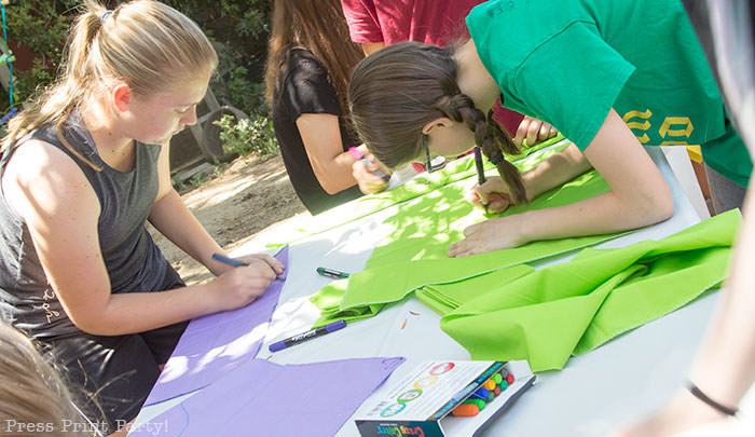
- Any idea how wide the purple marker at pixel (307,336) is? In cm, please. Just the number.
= 1.2
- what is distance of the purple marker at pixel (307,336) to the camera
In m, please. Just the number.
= 1.349
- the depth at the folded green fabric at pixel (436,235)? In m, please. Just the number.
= 1.546
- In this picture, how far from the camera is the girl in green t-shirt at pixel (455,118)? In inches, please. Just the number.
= 57.2
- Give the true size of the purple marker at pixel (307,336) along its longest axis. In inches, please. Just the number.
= 5.1
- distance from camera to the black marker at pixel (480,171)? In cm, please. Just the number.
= 161.2
